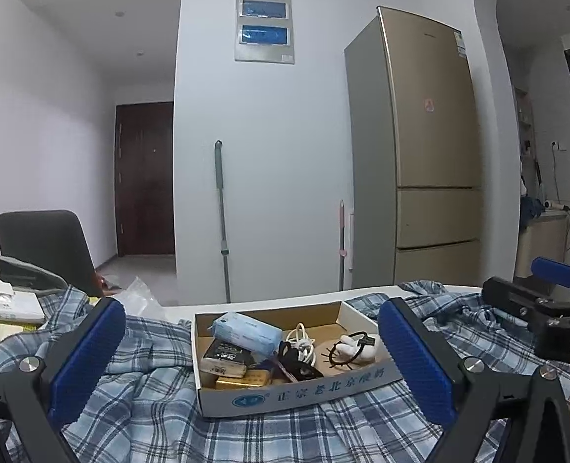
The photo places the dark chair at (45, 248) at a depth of 0.8 m.
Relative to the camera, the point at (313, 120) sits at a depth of 1.6 m.
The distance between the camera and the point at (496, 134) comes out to 1.3 m.
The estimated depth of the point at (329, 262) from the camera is 1.7 m.
